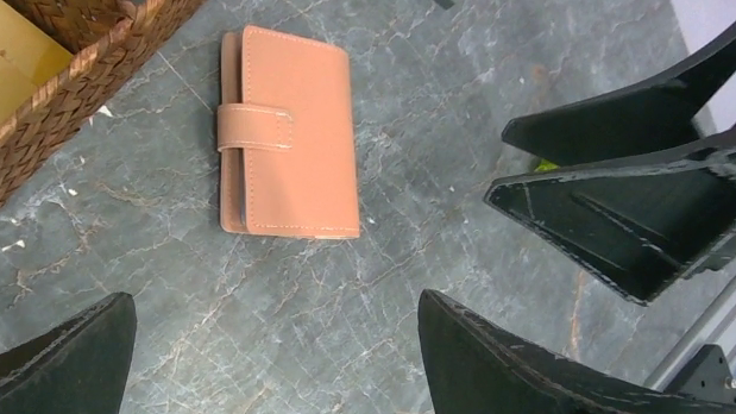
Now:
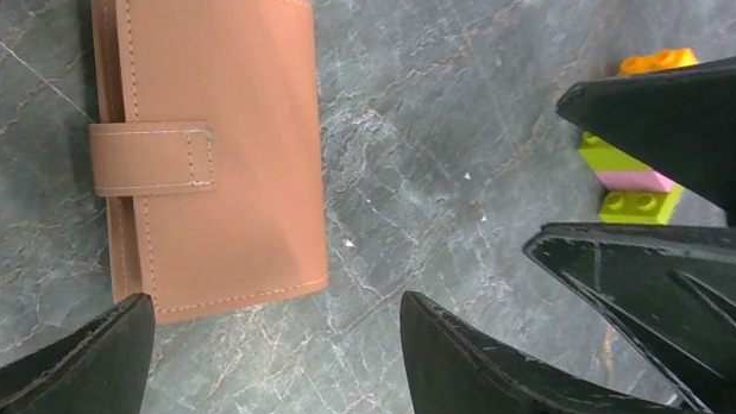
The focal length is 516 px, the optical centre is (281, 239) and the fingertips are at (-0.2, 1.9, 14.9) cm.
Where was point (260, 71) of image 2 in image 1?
[319, 87]
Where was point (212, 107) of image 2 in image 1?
[292, 102]
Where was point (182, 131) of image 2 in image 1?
[275, 113]
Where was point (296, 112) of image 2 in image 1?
[340, 116]
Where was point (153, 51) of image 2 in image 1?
[260, 66]
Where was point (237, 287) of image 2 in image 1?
[303, 220]
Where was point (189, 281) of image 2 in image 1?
[273, 209]
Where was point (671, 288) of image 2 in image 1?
[573, 206]
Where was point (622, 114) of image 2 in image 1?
[544, 135]
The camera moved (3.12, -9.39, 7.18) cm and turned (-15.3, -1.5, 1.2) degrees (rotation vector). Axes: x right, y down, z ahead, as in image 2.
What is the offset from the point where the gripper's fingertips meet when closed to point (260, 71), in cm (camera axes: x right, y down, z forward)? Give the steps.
Match in image 1: (319, 87)
Lens distortion: small
With the camera's turn undone = (319, 87) rotated by (15.3, 1.5, -1.2) degrees = (333, -82)
Disparity in y = -82 - 71 = -153 px
Pixels from centre = -82 - 239 = -321 px
Depth = (focal length × move down - pixels from centre × move ahead) / disparity = (516 × (-9.39) - (-321) × 7.18) / (-153) = (-4845.24 - (-2304.78)) / (-153) = -2540.46 / (-153) = 16.6 cm
Right of the camera = (x - centre x) × depth / focal length = (260 - 281) × 16.6 / 516 = -0.7 cm
Down from the camera = (y - centre y) × depth / focal length = (71 - 239) × 16.6 / 516 = -5.4 cm
From the fingertips = (right, down, depth) - fingertips = (-0.7, -5.4, 16.6) - (-0.2, 1.9, 14.9) = (-0.5, -7.3, 1.7) cm
Would closing now pinch that exact spot? no
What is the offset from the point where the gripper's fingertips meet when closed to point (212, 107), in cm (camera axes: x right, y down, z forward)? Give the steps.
Match in image 1: (292, 102)
Lens distortion: small
With the camera's turn undone = (292, 102) rotated by (15.3, 1.5, -1.2) degrees = (303, -62)
Disparity in y = -62 - 107 = -169 px
Pixels from centre = -62 - 239 = -301 px
Depth = (focal length × move down - pixels from centre × move ahead) / disparity = (516 × (-9.39) - (-301) × 7.18) / (-169) = (-4845.24 - (-2161.18)) / (-169) = -2684.06 / (-169) = 15.9 cm
Right of the camera = (x - centre x) × depth / focal length = (212 - 281) × 15.9 / 516 = -2.1 cm
Down from the camera = (y - centre y) × depth / focal length = (107 - 239) × 15.9 / 516 = -4.1 cm
From the fingertips = (right, down, depth) - fingertips = (-2.1, -4.1, 15.9) - (-0.2, 1.9, 14.9) = (-1.9, -6.0, 1.0) cm
Would closing now pinch that exact spot? no
